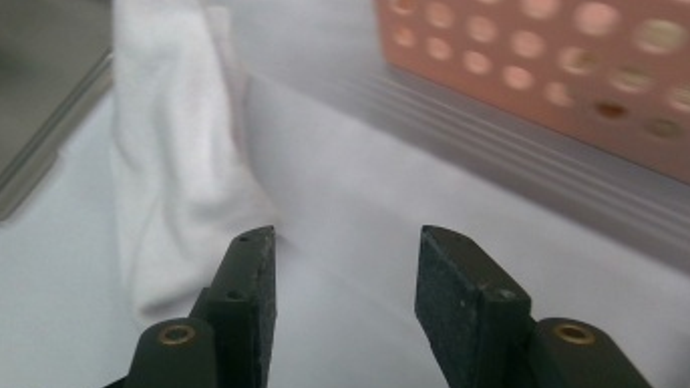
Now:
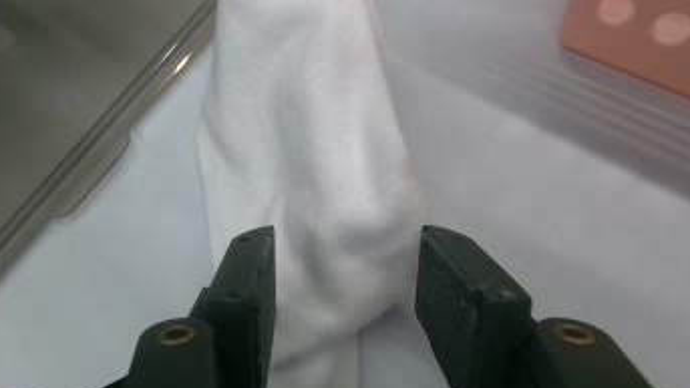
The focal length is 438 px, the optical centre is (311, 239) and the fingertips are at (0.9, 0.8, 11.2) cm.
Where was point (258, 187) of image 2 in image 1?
[149, 184]
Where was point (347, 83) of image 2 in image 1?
[197, 101]
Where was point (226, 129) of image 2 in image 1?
[125, 141]
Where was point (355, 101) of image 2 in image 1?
[204, 114]
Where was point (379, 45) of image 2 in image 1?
[227, 70]
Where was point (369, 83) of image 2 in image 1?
[215, 100]
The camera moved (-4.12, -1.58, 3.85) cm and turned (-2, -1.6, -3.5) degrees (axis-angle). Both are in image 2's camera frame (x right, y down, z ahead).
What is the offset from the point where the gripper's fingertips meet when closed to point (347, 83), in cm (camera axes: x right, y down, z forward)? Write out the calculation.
Match in image 1: (197, 101)
Lens distortion: small
With the camera's turn undone = (197, 101) rotated by (2, 1.6, 3.5) degrees = (218, 79)
Shift in x = 218 - 347 = -129 px
Pixels from centre = 218 - 311 = -93 px
Depth = (focal length * move right - pixels from centre * move ahead) / shift = (438 * (-4.12) - (-93) * 3.85) / (-129) = (-1804.56 - (-358.05)) / (-129) = -1446.51 / (-129) = 11.2 cm
Right of the camera = (x - centre x) * depth / focal length = (347 - 311) * 11.2 / 438 = 0.9 cm
Down from the camera = (y - centre y) * depth / focal length = (83 - 239) * 11.2 / 438 = -4.0 cm
From the fingertips = (right, down, depth) - fingertips = (0.9, -4.0, 11.2) - (0.9, 0.8, 11.2) = (0.0, -4.8, 0.0) cm
Between the fingers? no
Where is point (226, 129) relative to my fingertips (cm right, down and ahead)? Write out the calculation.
Match in image 1: (125, 141)
Lens distortion: small
With the camera's turn undone = (125, 141) rotated by (2, 1.6, 3.5) degrees = (144, 115)
Shift in x = 144 - 226 = -82 px
Pixels from centre = 144 - 311 = -167 px
Depth = (focal length * move right - pixels from centre * move ahead) / shift = (438 * (-4.12) - (-167) * 3.85) / (-82) = (-1804.56 - (-642.95)) / (-82) = -1161.61 / (-82) = 14.2 cm
Right of the camera = (x - centre x) * depth / focal length = (226 - 311) * 14.2 / 438 = -2.8 cm
Down from the camera = (y - centre y) * depth / focal length = (129 - 239) * 14.2 / 438 = -3.6 cm
From the fingertips = (right, down, depth) - fingertips = (-2.8, -3.6, 14.2) - (0.9, 0.8, 11.2) = (-3.7, -4.4, 3.0) cm
Between the fingers? no
